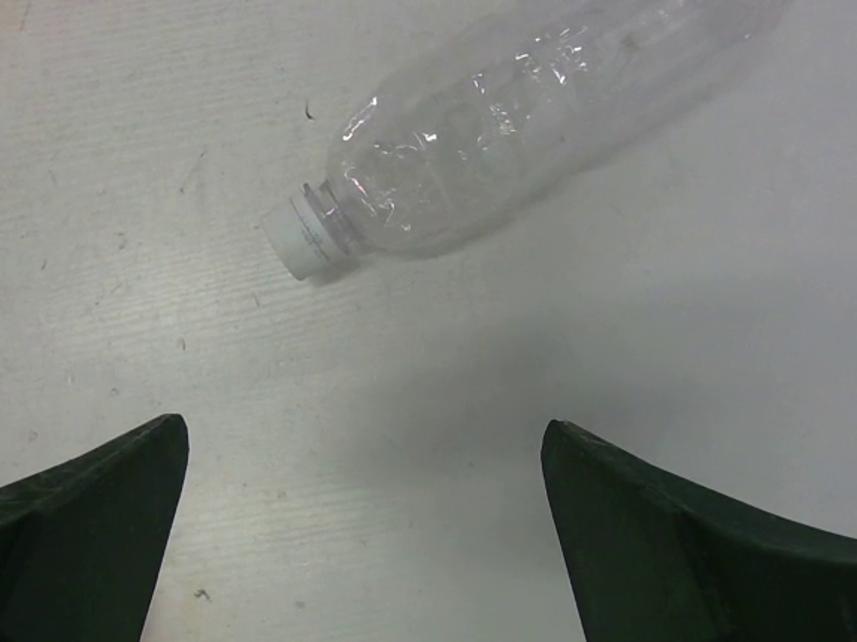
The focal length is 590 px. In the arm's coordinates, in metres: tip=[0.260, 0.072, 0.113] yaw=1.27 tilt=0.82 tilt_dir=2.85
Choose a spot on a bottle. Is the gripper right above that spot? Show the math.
Bottle: pixel (539, 88)
Going straight down, the gripper lands at: (370, 386)
Gap right in the image ~ 0.059 m
Gap up in the image ~ 0.109 m
Image right, in the arm's axes = (cos(yaw), sin(yaw)) = (cos(1.27), sin(1.27)) = (0.296, 0.955)
Image up, in the arm's axes = (-sin(yaw), cos(yaw)) = (-0.955, 0.296)
Move = gap right * image right + gap up * image up = 0.059 * (0.296, 0.955) + 0.109 * (-0.955, 0.296) = (-0.087, 0.089) m
Target = tip + move = (0.260, 0.072) + (-0.087, 0.089) = (0.173, 0.161) m
Distance to move = sqrt((-0.087)**2 + 0.089**2) = 0.124 m
Lined up (within 0.02 m)? 0.124 >= 0.02, so no
